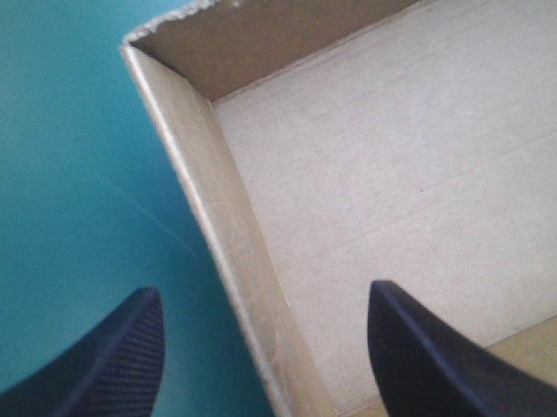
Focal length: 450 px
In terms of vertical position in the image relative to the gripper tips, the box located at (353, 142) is further up.
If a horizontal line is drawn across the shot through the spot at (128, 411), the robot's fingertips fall above it.
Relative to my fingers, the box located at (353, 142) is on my right.
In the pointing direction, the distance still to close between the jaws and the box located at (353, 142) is 0.14m.
